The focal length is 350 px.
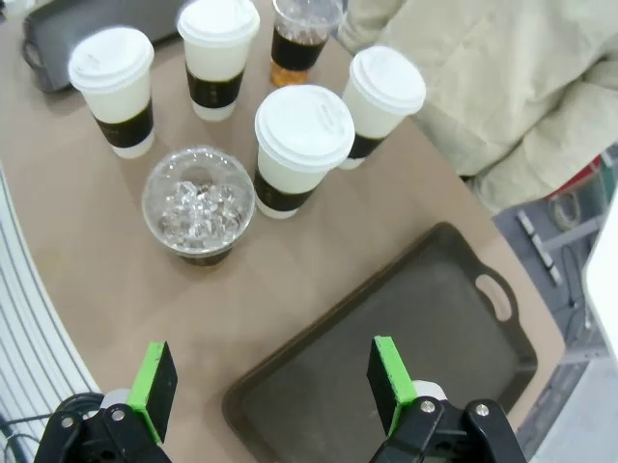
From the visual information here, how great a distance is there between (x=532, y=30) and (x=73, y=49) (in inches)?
27.77

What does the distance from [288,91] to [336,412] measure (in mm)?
352

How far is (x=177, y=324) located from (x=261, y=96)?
0.341 m

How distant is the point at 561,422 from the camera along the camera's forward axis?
1317mm

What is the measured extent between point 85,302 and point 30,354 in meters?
0.233

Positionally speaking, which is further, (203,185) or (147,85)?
(147,85)

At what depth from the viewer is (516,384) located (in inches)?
17.03

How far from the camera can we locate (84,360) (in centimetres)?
33.0

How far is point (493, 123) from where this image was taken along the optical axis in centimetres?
47.4

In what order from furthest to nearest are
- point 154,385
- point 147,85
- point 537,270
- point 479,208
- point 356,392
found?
1. point 537,270
2. point 479,208
3. point 356,392
4. point 147,85
5. point 154,385

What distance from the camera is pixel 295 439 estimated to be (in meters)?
0.358

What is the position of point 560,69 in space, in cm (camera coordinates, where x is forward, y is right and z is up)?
(34.5, 34.2, 23.2)

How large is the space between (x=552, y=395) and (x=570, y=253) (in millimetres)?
907

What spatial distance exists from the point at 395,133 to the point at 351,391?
0.388 m

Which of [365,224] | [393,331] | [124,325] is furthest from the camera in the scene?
[365,224]

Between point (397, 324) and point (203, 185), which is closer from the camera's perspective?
point (203, 185)

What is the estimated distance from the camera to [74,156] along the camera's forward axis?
0.394 metres

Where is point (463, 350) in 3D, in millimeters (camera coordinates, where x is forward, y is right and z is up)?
(440, 215, -154)

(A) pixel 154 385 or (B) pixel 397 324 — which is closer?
(A) pixel 154 385

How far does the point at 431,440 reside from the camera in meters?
0.081

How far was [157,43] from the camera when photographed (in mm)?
467

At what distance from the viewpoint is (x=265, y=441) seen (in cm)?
34.8

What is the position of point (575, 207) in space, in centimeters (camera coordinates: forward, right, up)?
(196.5, 189.5, 23.1)
